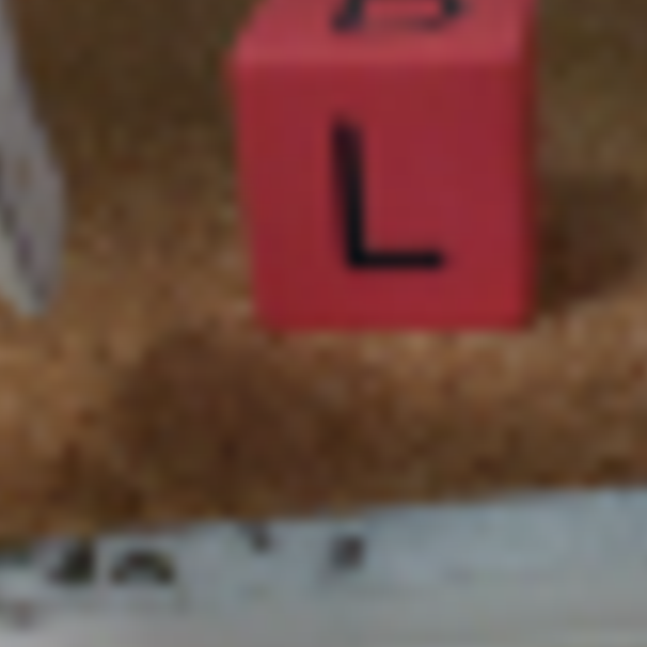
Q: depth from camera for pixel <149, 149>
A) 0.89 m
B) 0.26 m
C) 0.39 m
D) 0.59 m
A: B
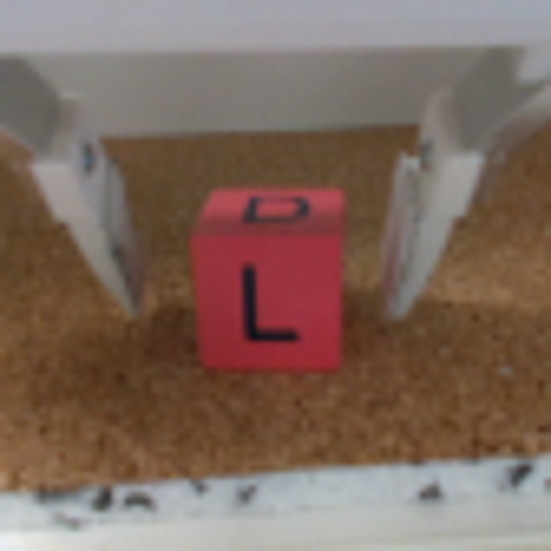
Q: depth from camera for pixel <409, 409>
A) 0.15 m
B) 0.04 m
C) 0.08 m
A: A
